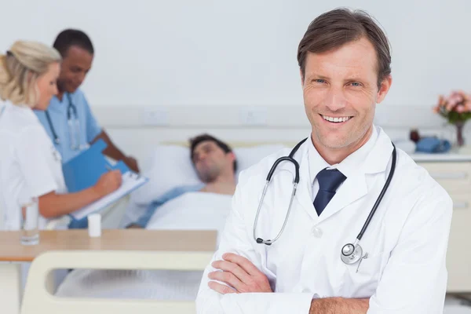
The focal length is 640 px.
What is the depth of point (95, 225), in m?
2.12
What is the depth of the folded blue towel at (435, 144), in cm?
327.7
